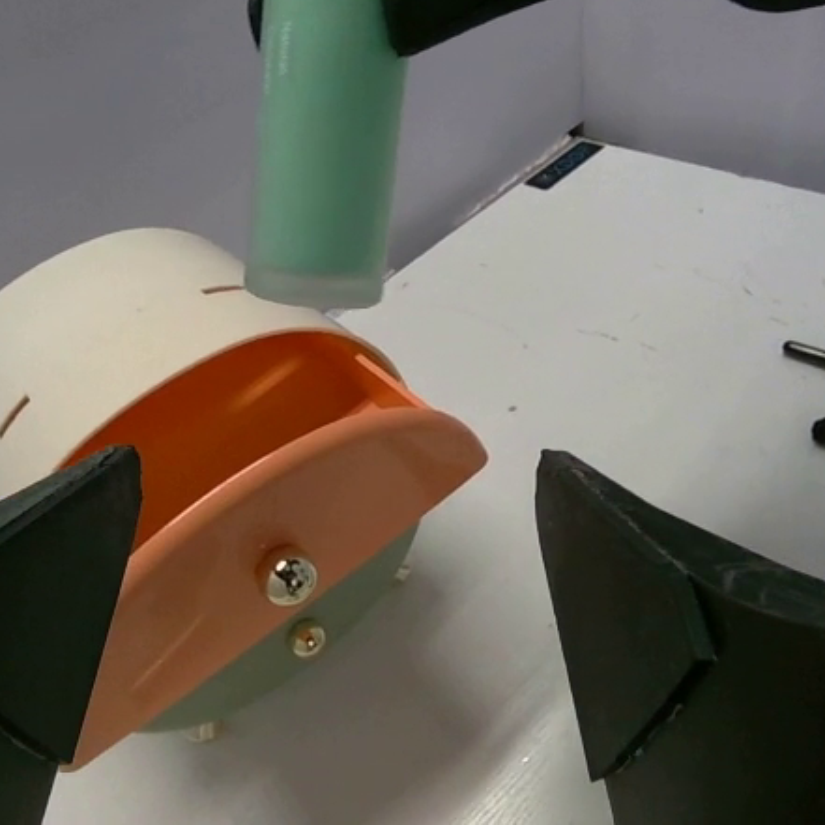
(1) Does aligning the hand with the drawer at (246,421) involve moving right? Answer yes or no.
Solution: No.
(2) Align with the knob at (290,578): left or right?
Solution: Left.
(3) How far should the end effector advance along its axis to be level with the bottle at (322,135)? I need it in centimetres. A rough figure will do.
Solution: 5 centimeters.
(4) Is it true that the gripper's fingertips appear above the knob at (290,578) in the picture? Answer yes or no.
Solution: Yes.
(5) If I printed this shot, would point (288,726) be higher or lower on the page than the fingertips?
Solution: Lower.
